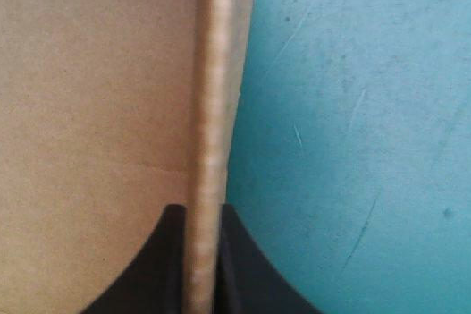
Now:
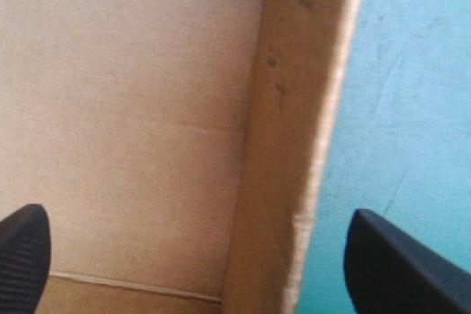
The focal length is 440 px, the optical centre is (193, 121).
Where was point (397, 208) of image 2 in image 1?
[373, 230]
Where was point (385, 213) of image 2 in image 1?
[362, 233]
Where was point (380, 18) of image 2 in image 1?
[343, 56]
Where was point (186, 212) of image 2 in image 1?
hidden
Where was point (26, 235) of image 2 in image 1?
on the gripper
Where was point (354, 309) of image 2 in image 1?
on the gripper
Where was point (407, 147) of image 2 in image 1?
[378, 171]
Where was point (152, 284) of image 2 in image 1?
hidden
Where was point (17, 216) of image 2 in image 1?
on the gripper
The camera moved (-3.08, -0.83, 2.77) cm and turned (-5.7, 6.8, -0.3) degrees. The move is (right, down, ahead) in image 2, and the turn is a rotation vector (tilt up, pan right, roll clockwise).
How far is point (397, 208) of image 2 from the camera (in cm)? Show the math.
Match in image 1: (373, 230)
Lens distortion: small
Corrected for the turn = (373, 230) rotated by (5.7, -6.8, 0.3) degrees = (311, 182)
Shift in x = 311 - 397 = -86 px
Pixels from centre = 311 - 193 = 118 px
Depth = (focal length × move right - pixels from centre × move ahead) / shift = (440 × (-3.08) - 118 × 2.77) / (-86) = (-1355.2 - 326.86) / (-86) = -1682.06 / (-86) = 19.6 cm
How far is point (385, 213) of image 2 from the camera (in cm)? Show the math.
Match in image 1: (362, 233)
Lens distortion: small
Corrected for the turn = (362, 233) rotated by (5.7, -6.8, 0.3) degrees = (301, 185)
Shift in x = 301 - 385 = -84 px
Pixels from centre = 301 - 193 = 108 px
Depth = (focal length × move right - pixels from centre × move ahead) / shift = (440 × (-3.08) - 108 × 2.77) / (-84) = (-1355.2 - 299.16) / (-84) = -1654.36 / (-84) = 19.7 cm
